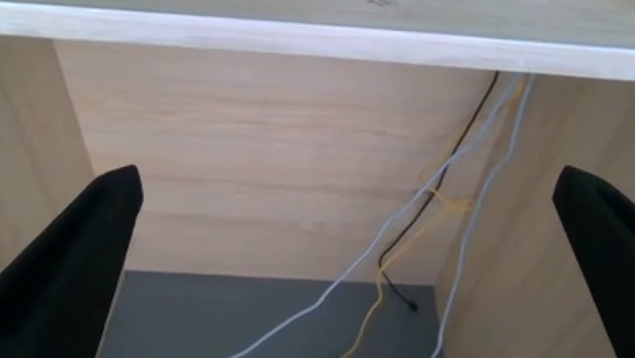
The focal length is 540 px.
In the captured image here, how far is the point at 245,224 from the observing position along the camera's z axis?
44.84 inches

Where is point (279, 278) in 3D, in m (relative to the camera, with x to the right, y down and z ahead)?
(-0.089, 0.237, 1.254)

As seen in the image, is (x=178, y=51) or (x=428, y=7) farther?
(x=178, y=51)

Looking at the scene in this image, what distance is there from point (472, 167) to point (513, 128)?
13.3 cm

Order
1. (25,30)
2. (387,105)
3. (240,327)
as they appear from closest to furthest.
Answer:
(25,30)
(387,105)
(240,327)

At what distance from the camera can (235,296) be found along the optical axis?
3.979ft

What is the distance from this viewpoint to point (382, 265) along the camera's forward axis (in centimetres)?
122.7

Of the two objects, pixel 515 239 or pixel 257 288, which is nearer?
pixel 515 239

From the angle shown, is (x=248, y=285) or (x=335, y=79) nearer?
(x=335, y=79)

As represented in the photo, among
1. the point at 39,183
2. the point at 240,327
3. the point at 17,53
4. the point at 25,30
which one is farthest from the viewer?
the point at 240,327

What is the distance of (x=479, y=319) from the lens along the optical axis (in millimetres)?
991

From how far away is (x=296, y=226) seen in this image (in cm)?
114.0

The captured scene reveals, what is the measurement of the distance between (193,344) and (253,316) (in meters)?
0.141

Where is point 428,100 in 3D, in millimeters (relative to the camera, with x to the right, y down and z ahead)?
(183, -127, 912)

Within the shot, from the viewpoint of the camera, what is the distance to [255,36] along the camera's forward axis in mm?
286

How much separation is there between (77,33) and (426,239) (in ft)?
3.171

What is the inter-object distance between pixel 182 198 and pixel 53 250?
1.018m

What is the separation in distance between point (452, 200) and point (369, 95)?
0.303 meters

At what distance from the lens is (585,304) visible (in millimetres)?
664

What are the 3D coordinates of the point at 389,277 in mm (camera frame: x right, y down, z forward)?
(165, 232, 1251)

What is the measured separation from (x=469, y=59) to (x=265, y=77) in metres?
0.626

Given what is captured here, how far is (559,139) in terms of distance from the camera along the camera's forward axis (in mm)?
751

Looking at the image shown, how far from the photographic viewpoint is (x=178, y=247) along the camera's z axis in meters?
1.197
